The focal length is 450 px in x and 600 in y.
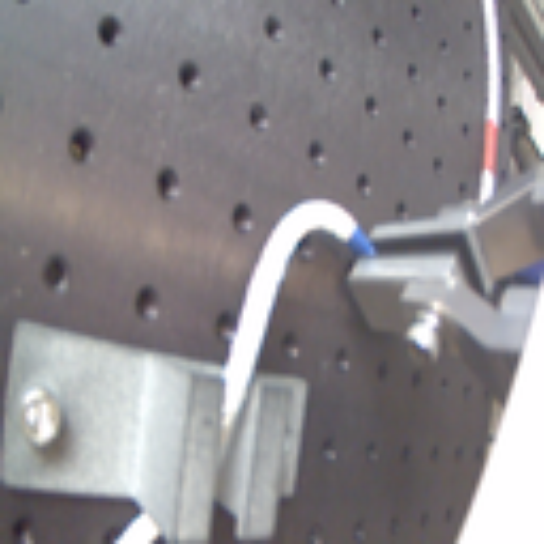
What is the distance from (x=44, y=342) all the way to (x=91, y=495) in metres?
0.032

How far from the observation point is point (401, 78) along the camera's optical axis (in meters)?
0.177

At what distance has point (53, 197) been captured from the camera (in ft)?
0.317

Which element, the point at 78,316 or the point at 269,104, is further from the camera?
the point at 269,104

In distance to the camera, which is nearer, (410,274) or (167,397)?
(167,397)

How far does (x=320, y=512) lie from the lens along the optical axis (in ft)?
0.488

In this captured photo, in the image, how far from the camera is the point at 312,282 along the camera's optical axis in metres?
0.146

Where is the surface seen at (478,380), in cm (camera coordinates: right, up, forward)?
(10.6, -4.2, 21.7)

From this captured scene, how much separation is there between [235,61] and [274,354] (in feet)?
0.223

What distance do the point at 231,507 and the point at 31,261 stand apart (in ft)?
0.223

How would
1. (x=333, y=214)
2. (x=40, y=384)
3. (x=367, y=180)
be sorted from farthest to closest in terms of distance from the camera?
1. (x=367, y=180)
2. (x=333, y=214)
3. (x=40, y=384)

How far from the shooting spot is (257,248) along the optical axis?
132 millimetres

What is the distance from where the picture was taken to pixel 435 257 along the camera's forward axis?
11.6cm

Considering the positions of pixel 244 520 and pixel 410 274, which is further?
pixel 410 274

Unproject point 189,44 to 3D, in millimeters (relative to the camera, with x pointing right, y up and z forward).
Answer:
(-24, 49, 118)

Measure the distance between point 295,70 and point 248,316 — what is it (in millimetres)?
65

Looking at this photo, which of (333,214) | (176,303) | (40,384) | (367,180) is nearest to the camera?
(40,384)

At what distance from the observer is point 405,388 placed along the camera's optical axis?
0.177 m

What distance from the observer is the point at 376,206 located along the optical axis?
16.6 cm

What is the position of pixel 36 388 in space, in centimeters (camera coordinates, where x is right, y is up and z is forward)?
(-5.3, -1.9, 8.8)

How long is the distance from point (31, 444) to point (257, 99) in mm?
96

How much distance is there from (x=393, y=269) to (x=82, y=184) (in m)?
0.085

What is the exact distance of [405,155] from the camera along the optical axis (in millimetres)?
177
